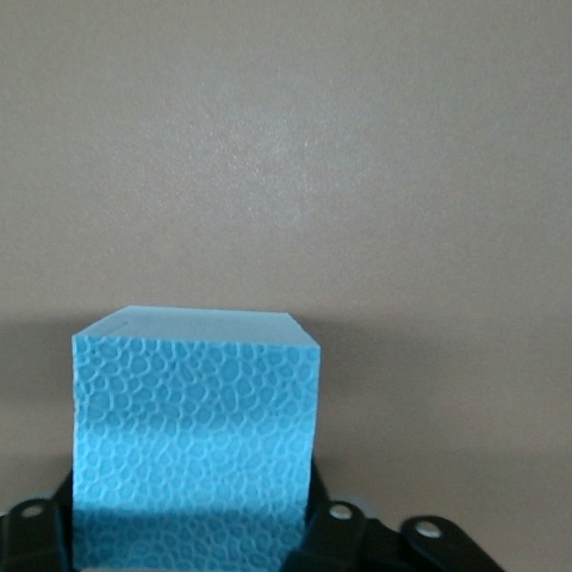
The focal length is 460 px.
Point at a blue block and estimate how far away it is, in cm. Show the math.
Pixel: (196, 399)
Opposite edges: (73, 436), (313, 443)
Apparent size = √((313 - 73)² + (443 - 436)²) = 240 px
Real size ≈ 6.1 cm
Distance = focal length · real size / apparent size = 460 · 6.1 / 240 = 11.7 cm
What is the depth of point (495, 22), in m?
0.160
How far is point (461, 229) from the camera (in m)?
0.166
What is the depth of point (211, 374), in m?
0.116
